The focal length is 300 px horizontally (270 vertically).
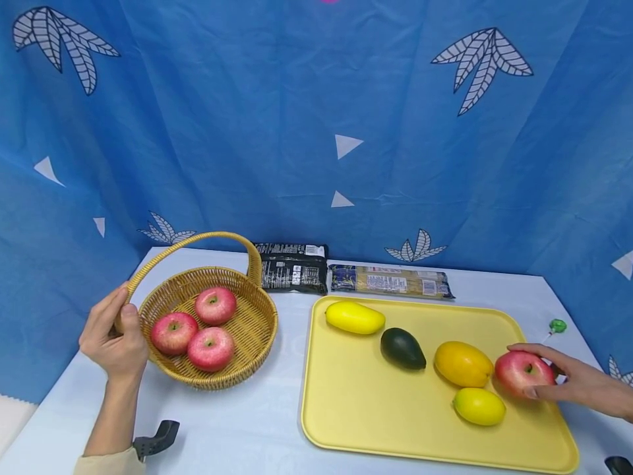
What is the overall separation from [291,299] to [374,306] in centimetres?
18.8

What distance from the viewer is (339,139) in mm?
539

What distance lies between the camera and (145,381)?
0.53 metres

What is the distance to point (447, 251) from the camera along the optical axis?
2.487ft

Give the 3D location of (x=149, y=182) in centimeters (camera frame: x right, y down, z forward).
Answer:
(-36.2, -13.1, 64.4)

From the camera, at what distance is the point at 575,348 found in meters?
0.62

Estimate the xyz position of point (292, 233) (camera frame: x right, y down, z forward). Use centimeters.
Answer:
(-6.1, -1.2, 76.0)

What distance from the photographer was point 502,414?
1.617ft

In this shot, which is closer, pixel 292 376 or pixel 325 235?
pixel 292 376

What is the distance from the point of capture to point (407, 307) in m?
0.63

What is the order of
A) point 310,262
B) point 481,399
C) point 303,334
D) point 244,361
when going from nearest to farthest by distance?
1. point 481,399
2. point 244,361
3. point 303,334
4. point 310,262

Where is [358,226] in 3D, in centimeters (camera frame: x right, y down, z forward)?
(9.7, -2.9, 71.3)

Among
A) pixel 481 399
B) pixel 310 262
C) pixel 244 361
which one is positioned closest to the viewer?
pixel 481 399

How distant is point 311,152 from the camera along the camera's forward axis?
1.848 ft

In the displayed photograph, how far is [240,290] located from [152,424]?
293mm

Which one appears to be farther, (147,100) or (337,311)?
(337,311)

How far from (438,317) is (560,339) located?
24.9cm

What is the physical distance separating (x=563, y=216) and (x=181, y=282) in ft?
2.66

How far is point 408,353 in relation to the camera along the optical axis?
0.56 metres

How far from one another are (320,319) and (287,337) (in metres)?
0.08

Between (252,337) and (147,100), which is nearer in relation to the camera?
(147,100)

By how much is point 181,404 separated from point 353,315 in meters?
0.35

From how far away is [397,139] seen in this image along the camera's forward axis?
545 mm
